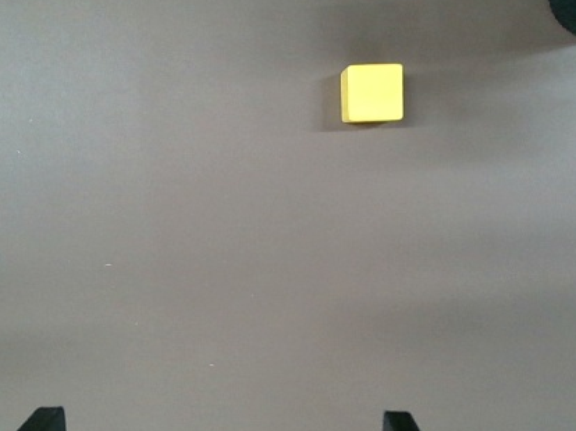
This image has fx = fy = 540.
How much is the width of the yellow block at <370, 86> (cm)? 5.4
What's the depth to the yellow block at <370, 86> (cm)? 47.9
